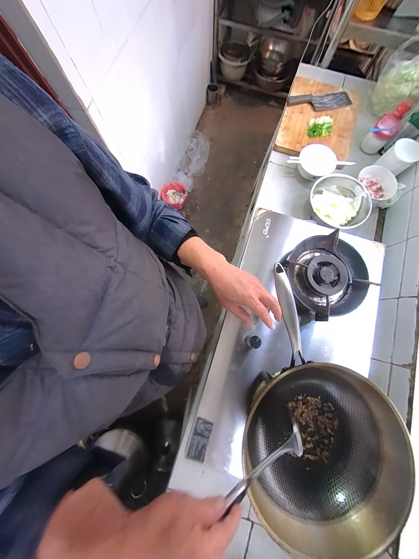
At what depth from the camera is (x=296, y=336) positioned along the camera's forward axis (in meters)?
0.365

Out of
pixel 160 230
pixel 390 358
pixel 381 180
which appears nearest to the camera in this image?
pixel 160 230

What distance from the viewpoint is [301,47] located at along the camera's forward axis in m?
1.222

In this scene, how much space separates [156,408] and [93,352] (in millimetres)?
1345

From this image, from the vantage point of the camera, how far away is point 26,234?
0.121 meters

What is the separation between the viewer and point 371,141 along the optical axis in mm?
711

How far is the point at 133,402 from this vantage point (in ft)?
1.062

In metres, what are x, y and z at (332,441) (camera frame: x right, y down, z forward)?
(0.286, 0.374, 0.423)

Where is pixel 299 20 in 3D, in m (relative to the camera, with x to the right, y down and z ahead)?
(0.556, -1.604, 1.132)

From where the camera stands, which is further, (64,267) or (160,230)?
(160,230)

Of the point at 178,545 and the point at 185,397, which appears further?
the point at 185,397

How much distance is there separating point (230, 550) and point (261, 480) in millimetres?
359

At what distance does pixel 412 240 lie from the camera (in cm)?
56.6

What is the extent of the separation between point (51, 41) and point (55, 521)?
1.098m

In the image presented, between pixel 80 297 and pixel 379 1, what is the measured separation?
51.22 inches

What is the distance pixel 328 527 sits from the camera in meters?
0.355

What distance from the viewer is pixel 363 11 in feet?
2.139

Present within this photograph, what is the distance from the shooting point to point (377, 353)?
56.6cm

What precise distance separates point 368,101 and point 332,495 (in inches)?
51.96

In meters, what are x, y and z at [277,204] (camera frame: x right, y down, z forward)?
(0.264, -0.290, 0.710)

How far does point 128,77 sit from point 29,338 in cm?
151.7

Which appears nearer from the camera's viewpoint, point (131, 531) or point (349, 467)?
point (131, 531)

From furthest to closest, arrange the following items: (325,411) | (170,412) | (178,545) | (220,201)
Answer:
(220,201) → (170,412) → (325,411) → (178,545)
